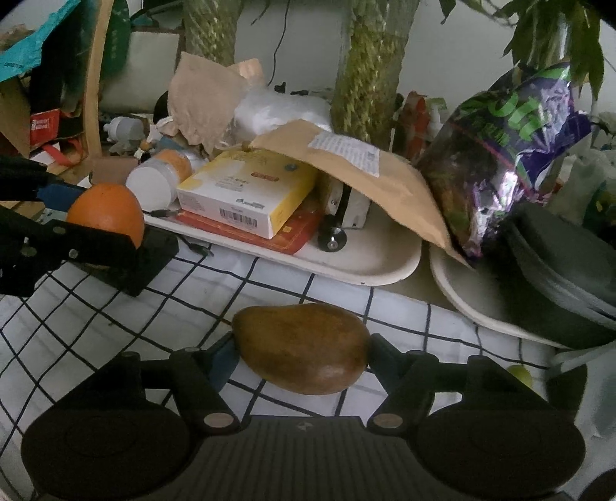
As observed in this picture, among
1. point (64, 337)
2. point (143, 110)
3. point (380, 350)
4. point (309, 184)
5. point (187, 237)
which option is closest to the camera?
point (380, 350)

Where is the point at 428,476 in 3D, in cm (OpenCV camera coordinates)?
(2.1, 3.6, 3.7)

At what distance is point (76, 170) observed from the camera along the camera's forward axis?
0.536 metres

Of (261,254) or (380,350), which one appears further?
(261,254)

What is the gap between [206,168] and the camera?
27.5cm

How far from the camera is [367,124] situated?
0.931 ft

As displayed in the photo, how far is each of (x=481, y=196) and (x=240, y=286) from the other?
20.8cm

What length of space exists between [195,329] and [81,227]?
10.2cm

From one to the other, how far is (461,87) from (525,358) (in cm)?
74.6

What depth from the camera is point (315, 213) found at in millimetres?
273

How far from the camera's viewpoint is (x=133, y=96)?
24.52 inches

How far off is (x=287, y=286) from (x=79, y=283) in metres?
0.187

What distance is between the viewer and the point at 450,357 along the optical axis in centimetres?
17.6

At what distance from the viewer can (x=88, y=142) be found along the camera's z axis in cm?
54.1

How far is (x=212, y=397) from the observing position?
0.064 m

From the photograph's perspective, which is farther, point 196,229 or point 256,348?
point 196,229

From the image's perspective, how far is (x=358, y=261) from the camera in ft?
0.772

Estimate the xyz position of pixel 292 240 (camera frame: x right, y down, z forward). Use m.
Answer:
(-0.011, -0.024, 0.245)

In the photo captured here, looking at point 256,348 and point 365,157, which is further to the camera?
point 365,157

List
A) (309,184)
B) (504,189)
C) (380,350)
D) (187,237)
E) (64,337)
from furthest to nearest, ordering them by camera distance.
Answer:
(309,184) > (187,237) > (504,189) > (64,337) > (380,350)

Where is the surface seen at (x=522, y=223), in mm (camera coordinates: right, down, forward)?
(181, -37, 188)

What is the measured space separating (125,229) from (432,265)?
22.3 centimetres

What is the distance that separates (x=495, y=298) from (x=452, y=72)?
0.715m
